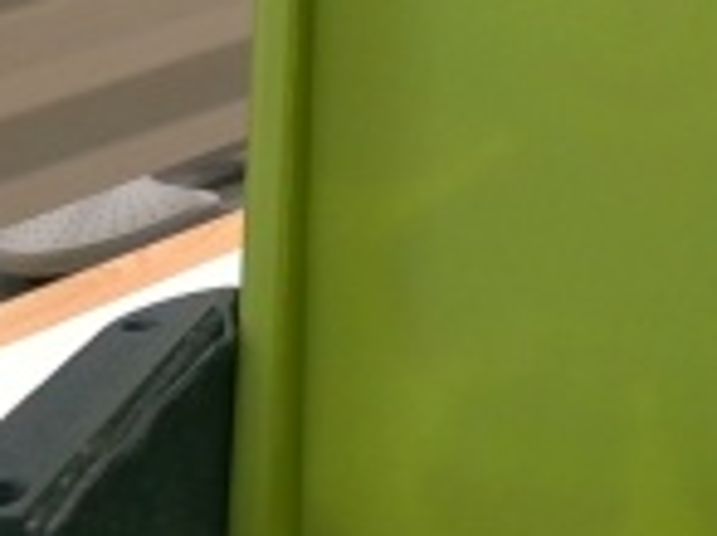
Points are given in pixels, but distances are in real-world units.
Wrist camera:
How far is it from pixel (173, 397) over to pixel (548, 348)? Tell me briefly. roughly 0.034 meters
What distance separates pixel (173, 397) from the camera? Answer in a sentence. It's about 0.076 meters away.
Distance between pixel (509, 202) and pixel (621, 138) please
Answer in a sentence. It comes to 0.013 meters.
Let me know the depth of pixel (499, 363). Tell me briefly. Depth: 0.094 meters.
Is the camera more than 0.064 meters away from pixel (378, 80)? Yep
